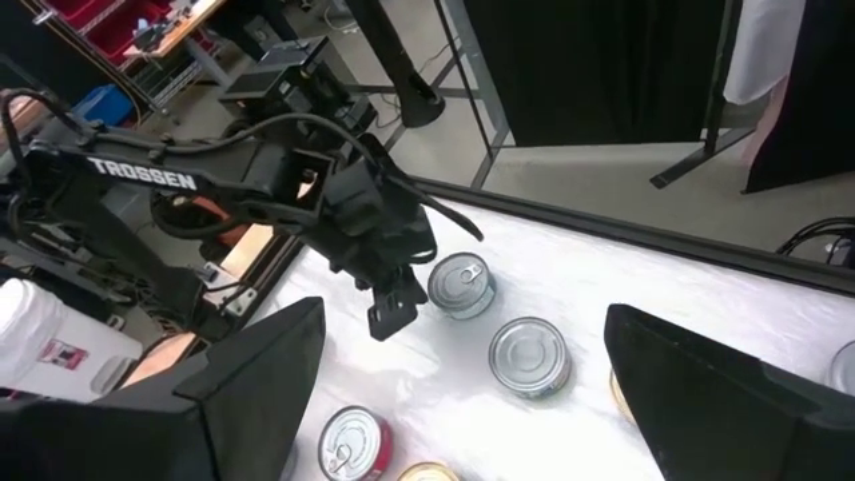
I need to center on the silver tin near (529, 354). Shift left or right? right
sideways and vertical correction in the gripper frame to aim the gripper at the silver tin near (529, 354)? right by 3.9 inches, then down by 8.9 inches
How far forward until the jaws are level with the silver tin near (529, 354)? ~12.0 inches
